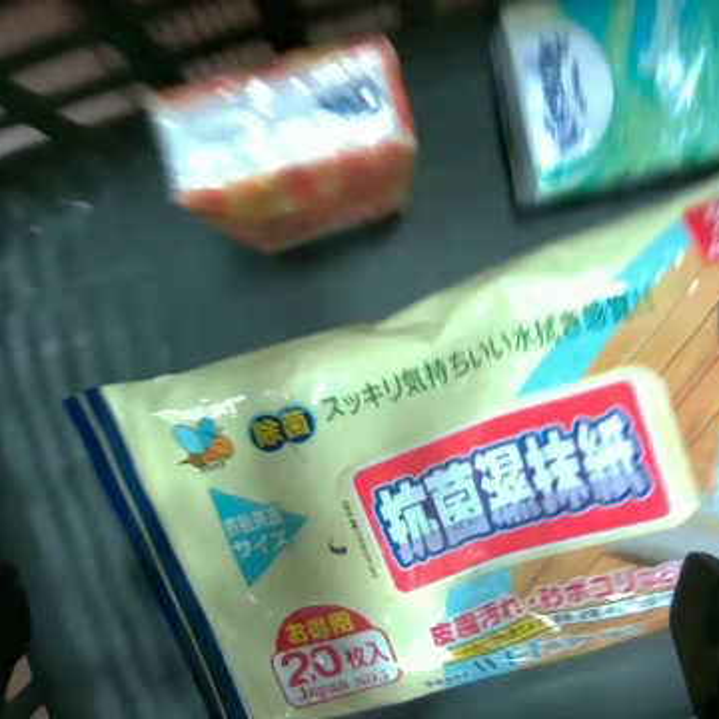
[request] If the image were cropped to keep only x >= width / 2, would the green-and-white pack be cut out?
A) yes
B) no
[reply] B
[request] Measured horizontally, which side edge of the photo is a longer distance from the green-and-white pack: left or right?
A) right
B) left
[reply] B
